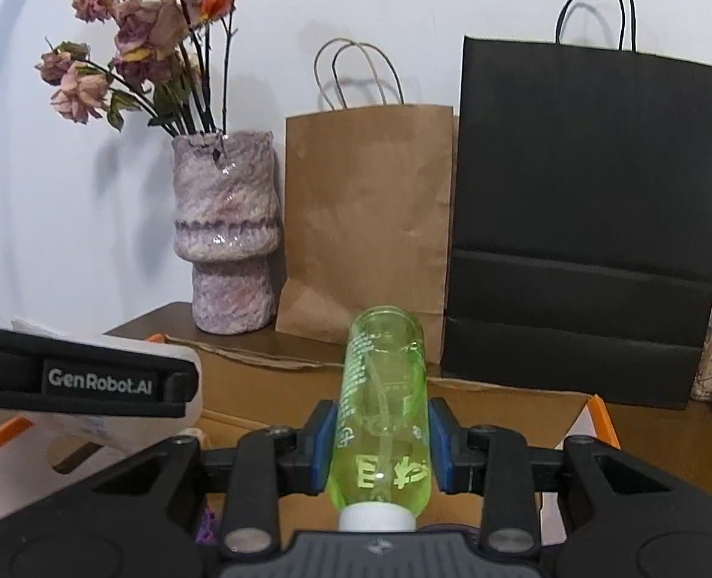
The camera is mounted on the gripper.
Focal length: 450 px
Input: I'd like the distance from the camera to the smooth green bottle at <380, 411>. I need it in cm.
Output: 12.4 cm.
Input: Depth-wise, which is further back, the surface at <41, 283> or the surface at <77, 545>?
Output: The surface at <41, 283>.
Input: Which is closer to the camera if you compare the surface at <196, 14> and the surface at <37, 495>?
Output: The surface at <37, 495>.
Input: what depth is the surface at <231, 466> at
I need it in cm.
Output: 7.9 cm.
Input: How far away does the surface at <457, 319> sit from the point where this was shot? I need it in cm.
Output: 41.2 cm.
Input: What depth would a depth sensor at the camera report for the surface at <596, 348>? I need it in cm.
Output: 36.4 cm.
